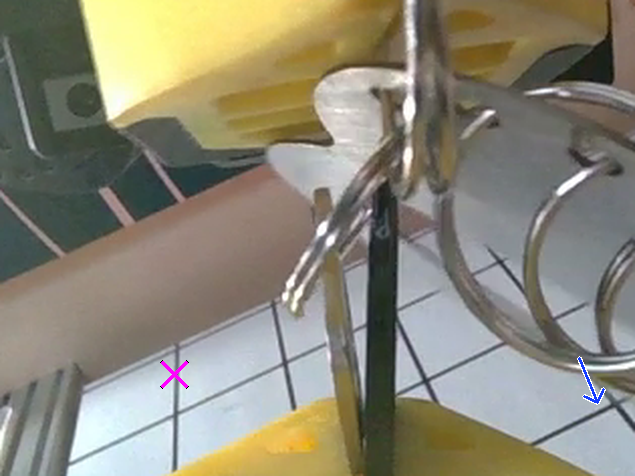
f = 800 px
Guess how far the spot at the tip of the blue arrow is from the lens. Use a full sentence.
The camera sees the spot at the tip of the blue arrow at a depth of 50.6 centimeters.
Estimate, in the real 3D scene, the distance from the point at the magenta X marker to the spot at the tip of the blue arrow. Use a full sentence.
Between the point at the magenta X marker and the spot at the tip of the blue arrow, the distance is 39.1 centimeters.
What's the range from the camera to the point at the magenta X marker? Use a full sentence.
The camera is separated from the point at the magenta X marker by 74.7 centimeters.
